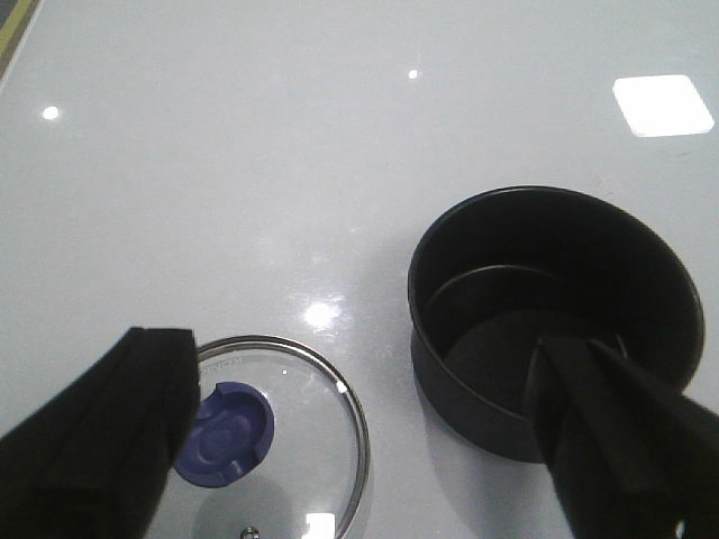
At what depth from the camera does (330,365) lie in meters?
0.389

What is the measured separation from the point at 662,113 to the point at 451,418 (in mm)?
396

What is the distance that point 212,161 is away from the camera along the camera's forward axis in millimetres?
530

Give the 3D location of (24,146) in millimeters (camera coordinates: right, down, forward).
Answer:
(-333, -97, 550)

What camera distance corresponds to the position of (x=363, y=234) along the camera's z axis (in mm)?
472

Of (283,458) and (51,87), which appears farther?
(51,87)

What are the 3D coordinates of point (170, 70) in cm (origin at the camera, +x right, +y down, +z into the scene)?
(-21.1, -19.4, 61.6)

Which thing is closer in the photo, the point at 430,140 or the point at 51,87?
the point at 430,140

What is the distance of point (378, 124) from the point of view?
0.556 meters

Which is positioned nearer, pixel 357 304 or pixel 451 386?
pixel 451 386

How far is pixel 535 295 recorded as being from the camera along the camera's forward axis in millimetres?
427

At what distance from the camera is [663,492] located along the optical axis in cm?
7.2

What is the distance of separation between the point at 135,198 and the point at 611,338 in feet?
1.362

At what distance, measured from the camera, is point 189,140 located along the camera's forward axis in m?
0.548

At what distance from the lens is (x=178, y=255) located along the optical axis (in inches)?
18.31

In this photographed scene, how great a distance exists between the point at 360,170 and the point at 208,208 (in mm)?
143

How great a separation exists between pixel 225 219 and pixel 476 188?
227mm
